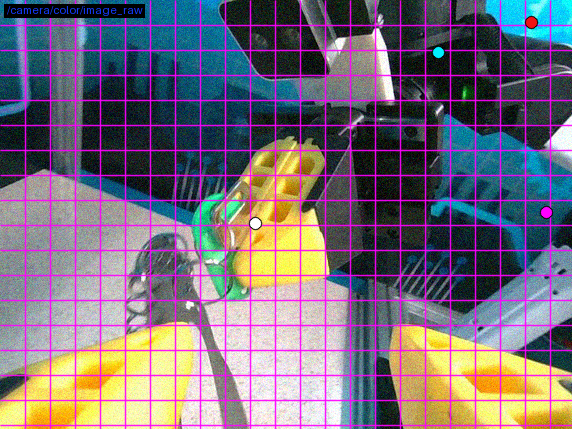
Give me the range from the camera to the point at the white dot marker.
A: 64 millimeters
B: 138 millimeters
B: 138 millimeters
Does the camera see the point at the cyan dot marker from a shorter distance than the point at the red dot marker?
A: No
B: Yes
B: Yes
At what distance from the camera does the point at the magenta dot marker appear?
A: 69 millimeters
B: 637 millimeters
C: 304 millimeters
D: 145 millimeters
B: 637 millimeters
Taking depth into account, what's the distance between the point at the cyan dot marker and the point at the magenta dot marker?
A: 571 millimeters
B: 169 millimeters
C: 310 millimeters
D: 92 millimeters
A: 571 millimeters
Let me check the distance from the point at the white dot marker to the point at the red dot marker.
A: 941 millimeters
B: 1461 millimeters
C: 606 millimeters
C: 606 millimeters
